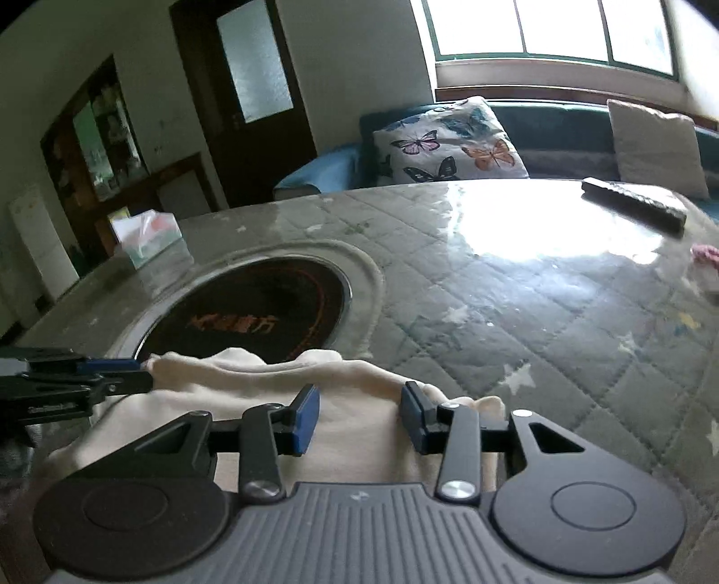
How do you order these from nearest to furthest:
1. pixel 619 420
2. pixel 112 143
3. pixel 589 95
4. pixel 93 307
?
pixel 619 420 → pixel 93 307 → pixel 589 95 → pixel 112 143

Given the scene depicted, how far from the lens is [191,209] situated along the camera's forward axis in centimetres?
249.3

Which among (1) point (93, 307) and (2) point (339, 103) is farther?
(2) point (339, 103)

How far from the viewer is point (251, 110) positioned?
2219 millimetres

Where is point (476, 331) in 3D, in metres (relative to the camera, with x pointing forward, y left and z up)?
(0.221, -0.081, -0.014)

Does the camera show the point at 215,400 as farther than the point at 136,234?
No

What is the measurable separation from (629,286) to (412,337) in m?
0.196

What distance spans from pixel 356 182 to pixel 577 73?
186.8 cm

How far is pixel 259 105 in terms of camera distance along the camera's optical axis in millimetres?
2218

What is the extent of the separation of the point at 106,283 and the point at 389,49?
1.804 meters

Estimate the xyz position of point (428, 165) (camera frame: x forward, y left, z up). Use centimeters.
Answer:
(132.0, -30.1, 62.6)

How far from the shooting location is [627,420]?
133 millimetres

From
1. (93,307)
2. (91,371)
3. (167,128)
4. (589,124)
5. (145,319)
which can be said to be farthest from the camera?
(167,128)

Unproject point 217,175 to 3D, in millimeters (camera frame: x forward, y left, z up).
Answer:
(2281, 1096, 1052)

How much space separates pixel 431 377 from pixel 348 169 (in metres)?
1.499

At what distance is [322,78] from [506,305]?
6.593 ft

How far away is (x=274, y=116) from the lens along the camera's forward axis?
2028 millimetres

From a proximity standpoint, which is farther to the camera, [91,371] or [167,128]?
[167,128]

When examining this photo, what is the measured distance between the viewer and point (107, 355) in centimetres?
30.8

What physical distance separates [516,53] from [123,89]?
3.235 m

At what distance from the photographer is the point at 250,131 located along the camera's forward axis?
7.092 feet

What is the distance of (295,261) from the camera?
1.232ft

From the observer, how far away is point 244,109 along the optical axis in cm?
218.8
